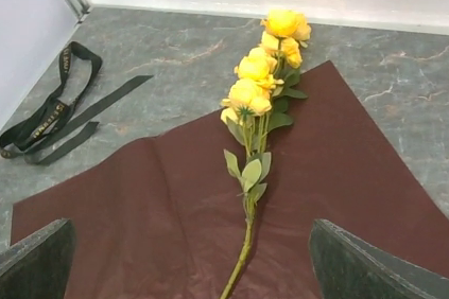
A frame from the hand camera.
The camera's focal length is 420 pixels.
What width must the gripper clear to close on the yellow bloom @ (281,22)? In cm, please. 4.8 cm
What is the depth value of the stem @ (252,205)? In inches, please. 19.4 in
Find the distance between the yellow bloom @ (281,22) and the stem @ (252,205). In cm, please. 25.4 cm
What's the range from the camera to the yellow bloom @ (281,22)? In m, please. 0.557 m
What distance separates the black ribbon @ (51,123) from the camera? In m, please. 0.710 m
